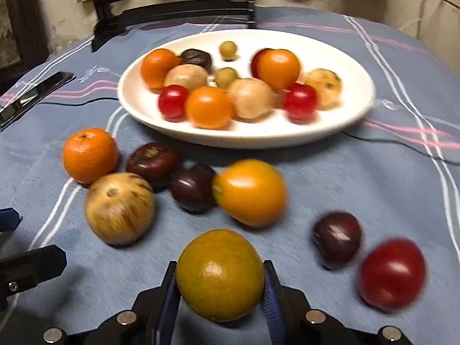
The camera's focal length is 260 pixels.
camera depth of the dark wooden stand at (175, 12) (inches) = 17.2
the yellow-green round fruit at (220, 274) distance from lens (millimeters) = 96
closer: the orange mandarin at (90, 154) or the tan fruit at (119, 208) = tan fruit
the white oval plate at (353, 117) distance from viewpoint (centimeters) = 16.4
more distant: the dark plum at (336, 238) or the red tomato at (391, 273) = dark plum
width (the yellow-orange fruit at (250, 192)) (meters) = 0.041
